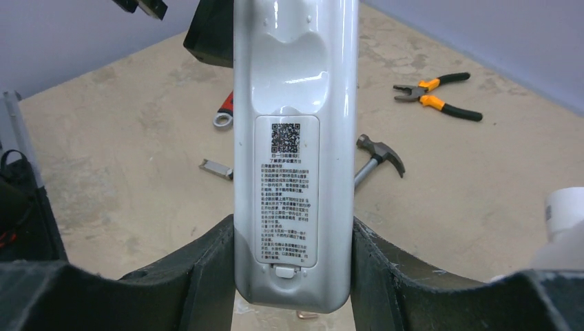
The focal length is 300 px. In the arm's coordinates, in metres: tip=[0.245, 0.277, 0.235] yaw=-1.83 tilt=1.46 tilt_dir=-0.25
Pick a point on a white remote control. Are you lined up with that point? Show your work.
White remote control: at (297, 36)
Going straight down, the gripper lands at: (293, 222)
Error right in the image ≈ 0.007 m
Error up in the image ≈ 0.032 m
Image right, in the arm's axes = (cos(yaw), sin(yaw)) = (cos(-1.83), sin(-1.83)) = (-0.256, -0.967)
Image up, in the arm's axes = (-sin(yaw), cos(yaw)) = (0.967, -0.256)
Move = error right × image right + error up × image up = 0.007 × (-0.256, -0.967) + 0.032 × (0.967, -0.256) = (0.029, -0.015) m
Goal = tip + move = (0.245, 0.277) + (0.029, -0.015) = (0.274, 0.262) m
Distance to move = √(0.029² + (-0.015)²) = 0.033 m
Lined up (within 0.02 m)? 0.033 ≥ 0.02, so no
